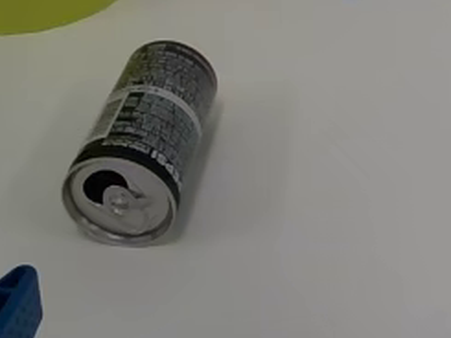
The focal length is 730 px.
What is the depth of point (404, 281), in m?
0.315
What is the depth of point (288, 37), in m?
0.501
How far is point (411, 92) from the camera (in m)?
0.437
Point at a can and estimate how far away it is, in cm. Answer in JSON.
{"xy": [146, 142], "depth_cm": 32.4}
